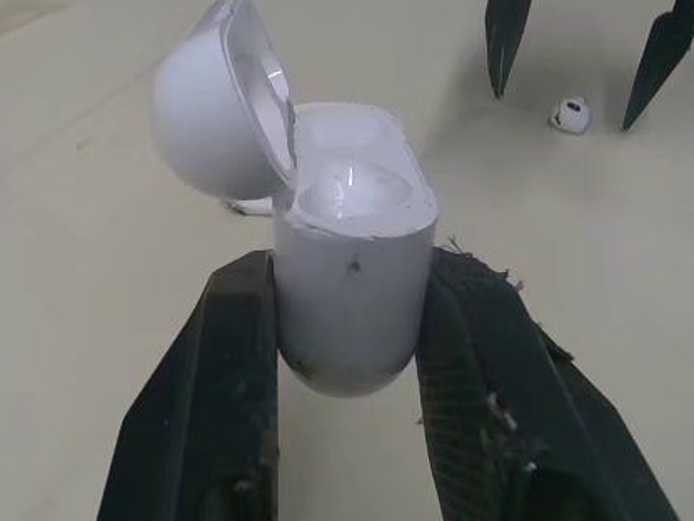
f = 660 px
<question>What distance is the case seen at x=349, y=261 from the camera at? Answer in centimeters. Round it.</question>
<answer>Approximately 8 cm.</answer>
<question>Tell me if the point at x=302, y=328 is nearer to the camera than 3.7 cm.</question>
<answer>No.</answer>
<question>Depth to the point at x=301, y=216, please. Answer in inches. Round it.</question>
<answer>Approximately 3 in.</answer>
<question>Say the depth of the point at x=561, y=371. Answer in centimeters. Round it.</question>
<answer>Approximately 7 cm.</answer>
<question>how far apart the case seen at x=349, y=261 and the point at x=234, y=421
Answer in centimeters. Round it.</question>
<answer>Approximately 2 cm.</answer>
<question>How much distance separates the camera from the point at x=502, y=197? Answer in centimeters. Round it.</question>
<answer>Approximately 27 cm.</answer>
